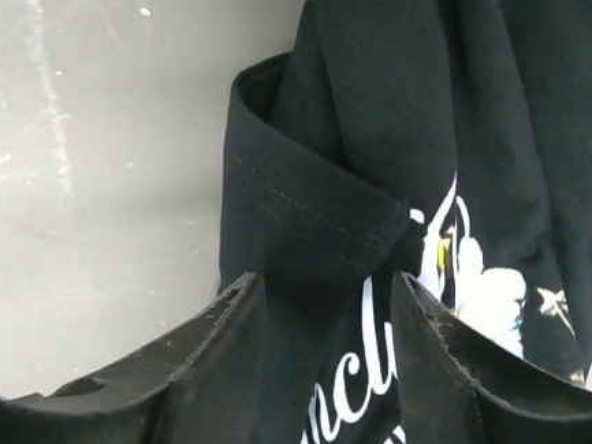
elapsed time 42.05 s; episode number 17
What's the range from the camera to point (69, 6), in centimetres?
15.1 cm.
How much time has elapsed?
The elapsed time is 42.05 s.
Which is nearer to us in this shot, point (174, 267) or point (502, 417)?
Point (502, 417).
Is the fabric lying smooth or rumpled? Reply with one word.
Rumpled
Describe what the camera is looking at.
A dark garment with white lettering and a floral-looking print lies on a pale, scuffed surface. Two dark gripper fingers reach in from the bottom of the view, over part of the fabric.
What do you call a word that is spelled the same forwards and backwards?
A word that reads the same in both directions is called a palindrome.
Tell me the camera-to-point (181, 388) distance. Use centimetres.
7.6 cm.
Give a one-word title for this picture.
Laundry
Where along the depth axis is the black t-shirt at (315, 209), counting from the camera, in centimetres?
13.5 cm.
